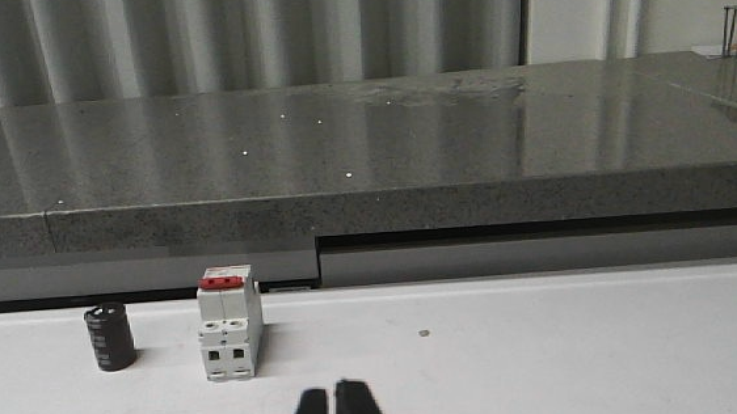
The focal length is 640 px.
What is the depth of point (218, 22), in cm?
105.8
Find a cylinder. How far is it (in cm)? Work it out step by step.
Location: (110, 333)
Opposite edges: (102, 305), (120, 369)
Apparent size = √((120 − 102)² + (369 − 305)²) = 66 px
Physical size ≈ 5.2 cm
Distance from the camera = focal length × physical size ÷ apparent size = 640 × 5.2 ÷ 66 = 50.4 cm
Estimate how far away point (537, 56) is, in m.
1.06
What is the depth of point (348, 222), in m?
0.55
